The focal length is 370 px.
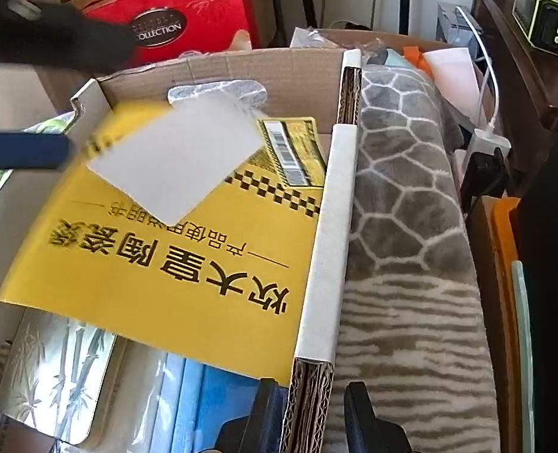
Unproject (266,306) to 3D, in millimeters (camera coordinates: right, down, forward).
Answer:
(-5, 31, 143)

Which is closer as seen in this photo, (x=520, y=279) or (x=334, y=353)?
(x=334, y=353)

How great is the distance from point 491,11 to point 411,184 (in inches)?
25.37

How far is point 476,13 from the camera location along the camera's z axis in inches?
28.25

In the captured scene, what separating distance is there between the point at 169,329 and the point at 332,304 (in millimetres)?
68

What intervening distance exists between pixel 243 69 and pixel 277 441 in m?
0.194

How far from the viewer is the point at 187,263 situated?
0.141m

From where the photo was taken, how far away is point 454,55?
23.48 inches

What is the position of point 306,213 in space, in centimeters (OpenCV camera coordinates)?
(1.3, -0.6, 17.3)

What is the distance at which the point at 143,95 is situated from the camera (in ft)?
0.747

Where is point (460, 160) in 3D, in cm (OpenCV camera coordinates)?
(21.4, -8.7, 40.4)

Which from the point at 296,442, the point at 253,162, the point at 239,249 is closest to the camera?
the point at 296,442

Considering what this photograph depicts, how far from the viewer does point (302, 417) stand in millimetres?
77

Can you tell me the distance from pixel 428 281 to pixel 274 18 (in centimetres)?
89.3

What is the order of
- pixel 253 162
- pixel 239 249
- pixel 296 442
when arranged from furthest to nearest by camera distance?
pixel 253 162, pixel 239 249, pixel 296 442

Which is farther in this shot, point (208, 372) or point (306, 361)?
point (208, 372)

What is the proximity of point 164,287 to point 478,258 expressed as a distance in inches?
8.53

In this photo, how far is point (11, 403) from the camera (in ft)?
0.412

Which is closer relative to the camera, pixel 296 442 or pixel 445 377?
pixel 296 442

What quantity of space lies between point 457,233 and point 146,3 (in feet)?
2.009

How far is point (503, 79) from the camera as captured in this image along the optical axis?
478 mm

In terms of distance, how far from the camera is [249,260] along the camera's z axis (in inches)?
5.98

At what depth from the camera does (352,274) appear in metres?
0.165
